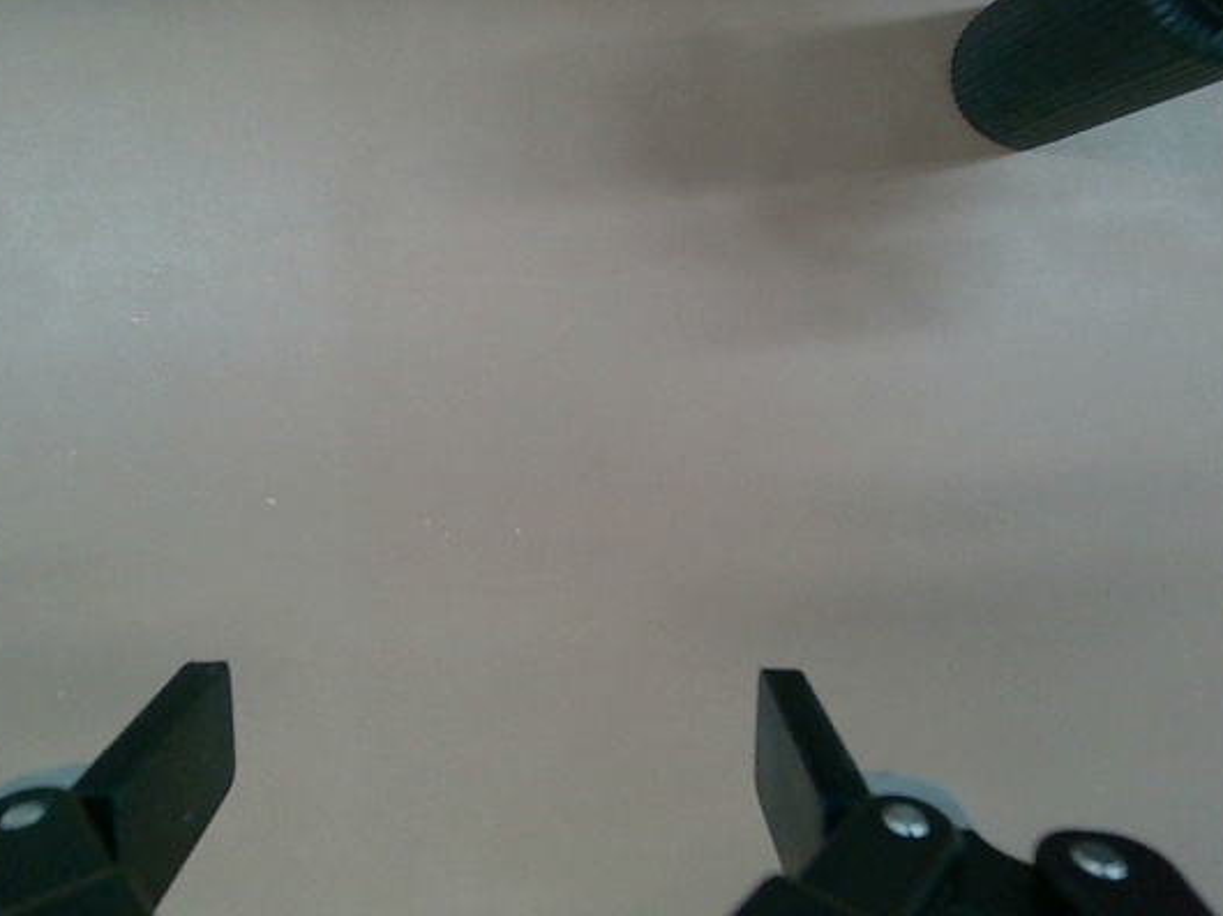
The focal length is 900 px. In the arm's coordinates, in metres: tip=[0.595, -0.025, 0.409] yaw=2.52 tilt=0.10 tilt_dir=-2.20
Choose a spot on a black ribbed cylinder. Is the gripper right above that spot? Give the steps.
Black ribbed cylinder: pixel (1122, 26)
Going straight down, the gripper lands at: (539, 450)
Gap right in the picture ≈ 0.271 m
Gap up in the picture ≈ 0.209 m
Picture right, in the arm's axes = (cos(yaw), sin(yaw)) = (cos(2.52), sin(2.52)) = (-0.813, 0.582)
Picture up, in the arm's axes = (-sin(yaw), cos(yaw)) = (-0.582, -0.813)
Move = gap right * picture right + gap up * picture up = 0.271 * (-0.813, 0.582) + 0.209 * (-0.582, -0.813) = (-0.342, -0.012) m
New position = tip + move = (0.595, -0.025) + (-0.342, -0.012) = (0.253, -0.037) m
Distance to move = sqrt((-0.342)^2 + (-0.012)^2) = 0.342 m
Lined up (within 0.02 m)? 0.342 >= 0.02, so no
